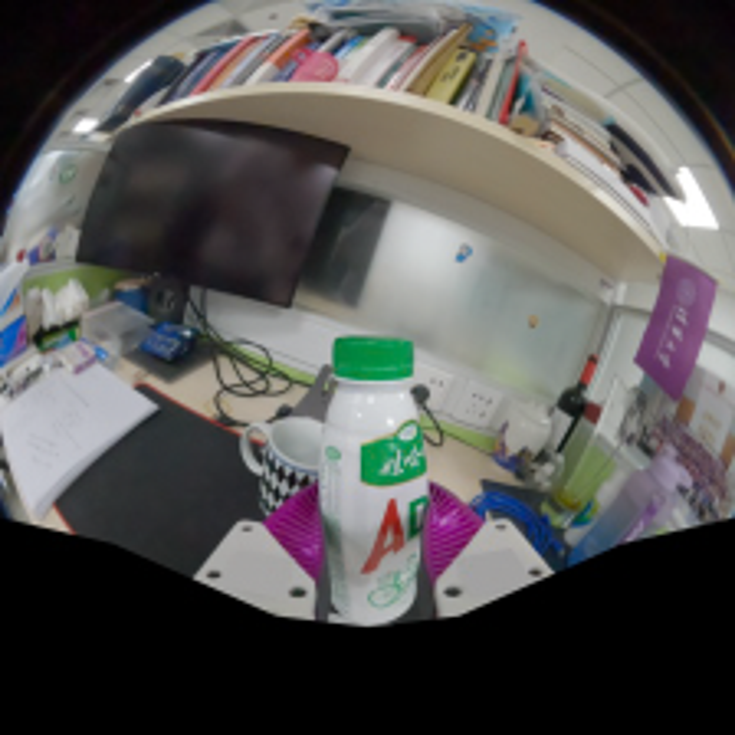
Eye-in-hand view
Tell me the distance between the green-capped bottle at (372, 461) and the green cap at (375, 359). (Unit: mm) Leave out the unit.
36
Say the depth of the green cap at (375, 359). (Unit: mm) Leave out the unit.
100
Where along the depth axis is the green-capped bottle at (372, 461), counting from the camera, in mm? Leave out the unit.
98
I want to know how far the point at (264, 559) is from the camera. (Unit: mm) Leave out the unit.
69
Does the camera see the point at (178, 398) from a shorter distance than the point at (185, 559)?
no
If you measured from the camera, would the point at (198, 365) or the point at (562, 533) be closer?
point at (562, 533)
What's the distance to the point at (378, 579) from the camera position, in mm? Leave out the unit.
103
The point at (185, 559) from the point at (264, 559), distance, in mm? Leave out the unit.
204
